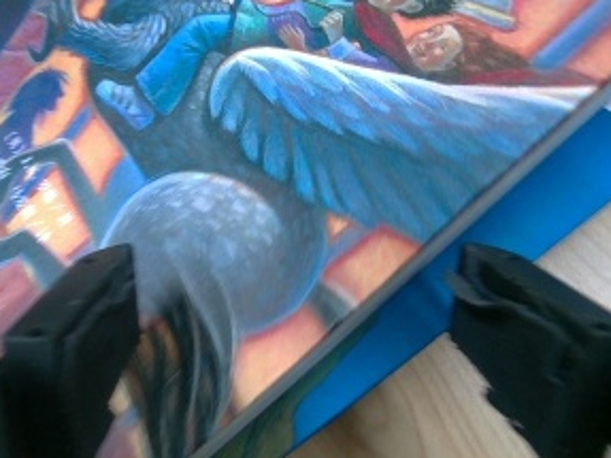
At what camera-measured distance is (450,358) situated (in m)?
0.138

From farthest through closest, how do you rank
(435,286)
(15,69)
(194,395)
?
(15,69) > (435,286) > (194,395)

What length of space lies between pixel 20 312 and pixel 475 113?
112mm

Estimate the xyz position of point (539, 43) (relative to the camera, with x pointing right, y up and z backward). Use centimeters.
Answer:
(5.3, 4.2, -11.2)

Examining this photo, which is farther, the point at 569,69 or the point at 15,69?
the point at 15,69

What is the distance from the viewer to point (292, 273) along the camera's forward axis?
9.8cm

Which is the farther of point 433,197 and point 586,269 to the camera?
point 586,269

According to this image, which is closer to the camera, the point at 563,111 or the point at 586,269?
the point at 563,111

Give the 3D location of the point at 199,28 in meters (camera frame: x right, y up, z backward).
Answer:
(-0.031, 0.058, -0.133)

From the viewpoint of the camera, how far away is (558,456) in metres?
0.069

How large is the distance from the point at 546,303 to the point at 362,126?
0.057 metres

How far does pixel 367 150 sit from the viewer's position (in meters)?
0.108

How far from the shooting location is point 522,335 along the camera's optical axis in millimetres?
74

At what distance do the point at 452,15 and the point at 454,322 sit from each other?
7.7 centimetres

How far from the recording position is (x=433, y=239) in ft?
0.320

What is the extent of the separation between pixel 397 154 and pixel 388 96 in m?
0.017

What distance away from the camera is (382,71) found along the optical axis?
0.117 meters

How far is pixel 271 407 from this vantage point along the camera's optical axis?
104 mm

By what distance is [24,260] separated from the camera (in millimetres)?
107

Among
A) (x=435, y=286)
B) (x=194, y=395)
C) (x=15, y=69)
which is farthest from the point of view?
(x=15, y=69)

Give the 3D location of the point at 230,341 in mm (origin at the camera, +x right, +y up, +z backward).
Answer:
(-16, -23, -94)

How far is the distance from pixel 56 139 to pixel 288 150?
6.6cm

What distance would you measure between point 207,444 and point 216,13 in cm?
11.6
